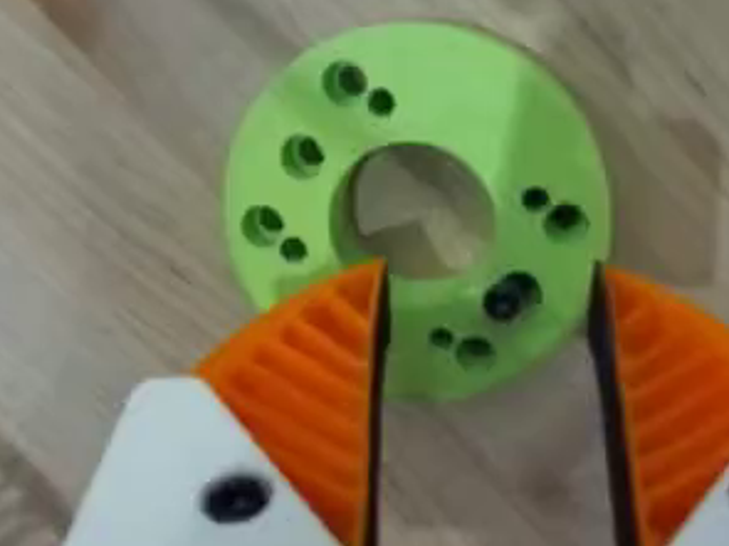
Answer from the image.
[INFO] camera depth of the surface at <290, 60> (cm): 22
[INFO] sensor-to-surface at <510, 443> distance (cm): 24
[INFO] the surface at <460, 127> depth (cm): 20
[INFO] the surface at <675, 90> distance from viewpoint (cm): 20
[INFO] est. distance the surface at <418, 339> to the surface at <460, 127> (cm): 5
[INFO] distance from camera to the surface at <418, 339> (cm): 22
